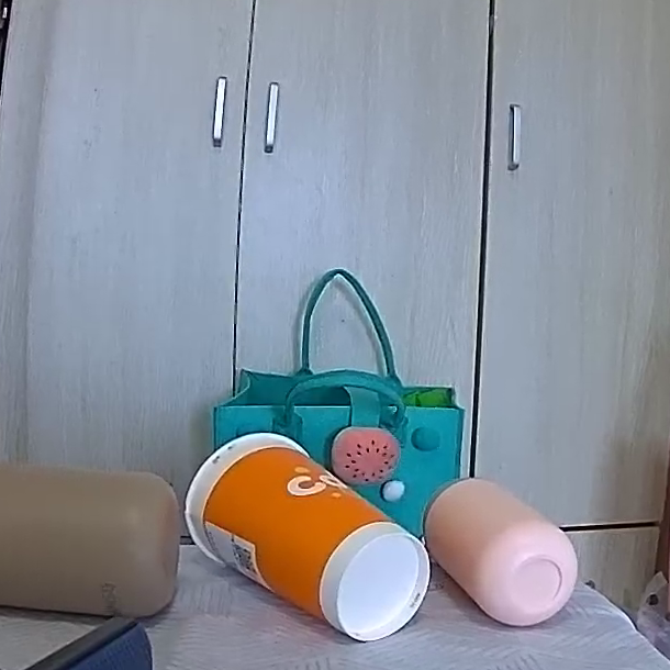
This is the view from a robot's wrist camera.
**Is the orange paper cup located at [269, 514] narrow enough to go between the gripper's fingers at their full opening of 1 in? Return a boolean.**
False

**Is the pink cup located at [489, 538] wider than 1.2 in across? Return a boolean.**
True

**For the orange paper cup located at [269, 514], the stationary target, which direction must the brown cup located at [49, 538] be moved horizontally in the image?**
Right

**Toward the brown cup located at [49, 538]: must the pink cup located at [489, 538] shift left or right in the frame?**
Left

